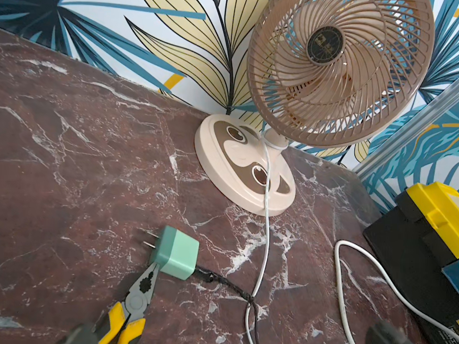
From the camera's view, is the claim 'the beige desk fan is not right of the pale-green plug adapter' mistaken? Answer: Yes.
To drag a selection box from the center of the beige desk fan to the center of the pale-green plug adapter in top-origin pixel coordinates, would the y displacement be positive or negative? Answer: Positive.
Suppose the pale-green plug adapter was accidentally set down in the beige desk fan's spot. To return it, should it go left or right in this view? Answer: Left.
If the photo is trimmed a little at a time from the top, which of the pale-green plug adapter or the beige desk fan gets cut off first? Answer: The beige desk fan.
